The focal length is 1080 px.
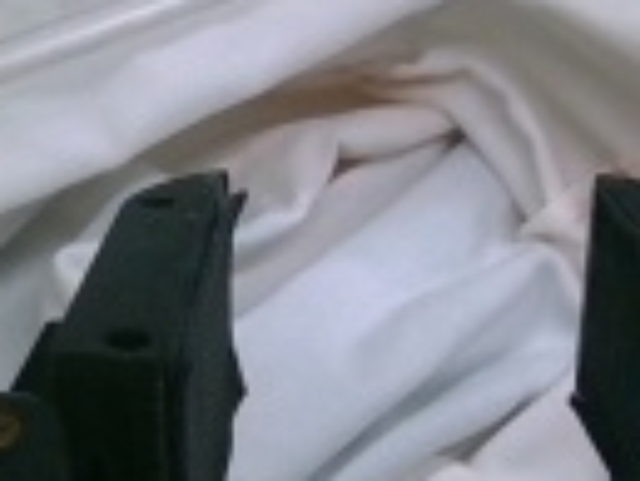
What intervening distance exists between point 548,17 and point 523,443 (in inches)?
4.12

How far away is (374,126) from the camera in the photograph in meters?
0.279

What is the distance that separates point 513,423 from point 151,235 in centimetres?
14.6

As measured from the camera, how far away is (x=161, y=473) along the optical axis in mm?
78

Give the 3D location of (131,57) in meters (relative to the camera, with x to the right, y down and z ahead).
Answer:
(-0.040, -0.039, 0.229)

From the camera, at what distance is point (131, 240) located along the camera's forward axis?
9.6cm

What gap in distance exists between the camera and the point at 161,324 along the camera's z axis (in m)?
0.081

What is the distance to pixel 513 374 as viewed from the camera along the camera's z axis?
234mm

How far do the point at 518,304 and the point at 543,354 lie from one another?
13mm

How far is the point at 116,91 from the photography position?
22.7 cm

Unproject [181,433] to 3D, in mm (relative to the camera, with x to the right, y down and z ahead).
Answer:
(-10, 14, 79)

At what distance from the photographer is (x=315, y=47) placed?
0.247 m

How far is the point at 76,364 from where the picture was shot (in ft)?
0.252

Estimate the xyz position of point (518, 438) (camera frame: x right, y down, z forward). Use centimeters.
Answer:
(4.2, 4.2, 22.4)

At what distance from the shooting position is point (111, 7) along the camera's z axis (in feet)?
0.734

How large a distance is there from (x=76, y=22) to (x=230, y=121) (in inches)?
2.12

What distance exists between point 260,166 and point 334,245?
1.07 inches
